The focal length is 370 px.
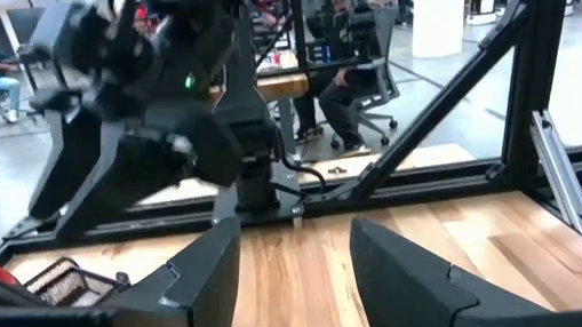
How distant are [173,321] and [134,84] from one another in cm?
20.8

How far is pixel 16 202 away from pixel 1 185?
0.51 m

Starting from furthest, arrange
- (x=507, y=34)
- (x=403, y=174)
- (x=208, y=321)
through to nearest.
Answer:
(x=403, y=174)
(x=507, y=34)
(x=208, y=321)

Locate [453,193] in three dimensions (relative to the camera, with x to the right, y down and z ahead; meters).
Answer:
(0.222, 0.042, 0.520)

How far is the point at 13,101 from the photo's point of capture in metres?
4.52

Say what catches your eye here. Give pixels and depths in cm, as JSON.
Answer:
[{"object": "organizer", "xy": [72, 286], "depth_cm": 37.6}]

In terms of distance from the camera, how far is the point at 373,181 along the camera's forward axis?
1.633 feet

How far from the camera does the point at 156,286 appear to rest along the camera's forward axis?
0.06m

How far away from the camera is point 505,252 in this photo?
414mm

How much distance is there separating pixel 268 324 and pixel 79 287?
0.20 meters

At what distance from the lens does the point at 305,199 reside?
1.691ft

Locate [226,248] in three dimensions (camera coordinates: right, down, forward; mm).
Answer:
(-14, 19, 81)

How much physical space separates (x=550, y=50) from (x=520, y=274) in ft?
0.86

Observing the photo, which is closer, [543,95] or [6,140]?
[543,95]

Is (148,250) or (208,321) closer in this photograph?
(208,321)

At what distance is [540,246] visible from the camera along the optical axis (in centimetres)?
41.6

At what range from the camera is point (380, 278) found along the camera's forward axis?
3.30 inches

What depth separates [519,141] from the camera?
1.624 ft
